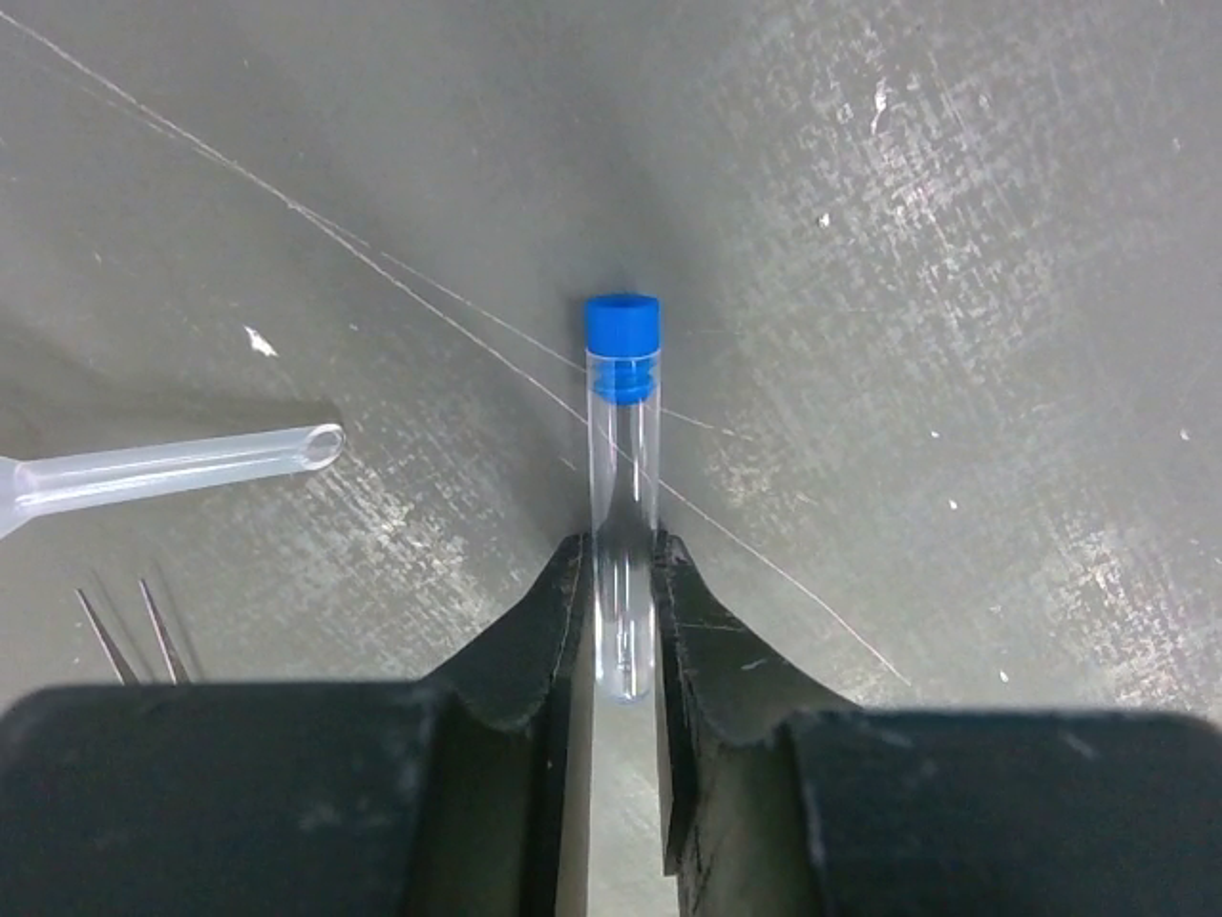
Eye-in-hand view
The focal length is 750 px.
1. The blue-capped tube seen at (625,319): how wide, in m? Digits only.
0.012
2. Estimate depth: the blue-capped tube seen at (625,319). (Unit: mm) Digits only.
123
